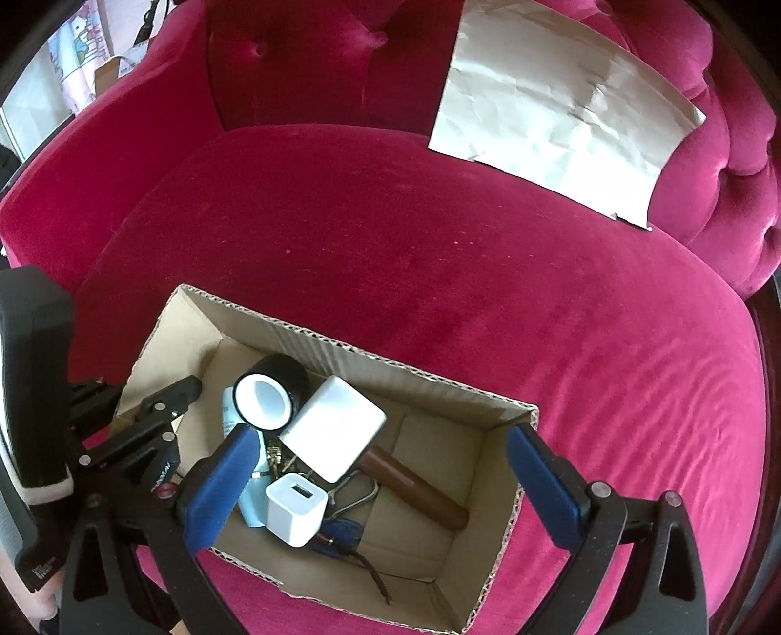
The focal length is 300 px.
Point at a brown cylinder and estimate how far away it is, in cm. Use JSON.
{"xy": [415, 489], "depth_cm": 15.2}
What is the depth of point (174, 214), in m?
0.263
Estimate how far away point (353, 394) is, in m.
0.164
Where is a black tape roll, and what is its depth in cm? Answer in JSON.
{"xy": [271, 391], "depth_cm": 14.8}
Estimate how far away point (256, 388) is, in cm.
14.7
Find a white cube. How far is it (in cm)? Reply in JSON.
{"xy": [335, 435], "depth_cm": 15.6}
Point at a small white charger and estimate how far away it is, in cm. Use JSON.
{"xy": [296, 508], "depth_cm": 12.9}
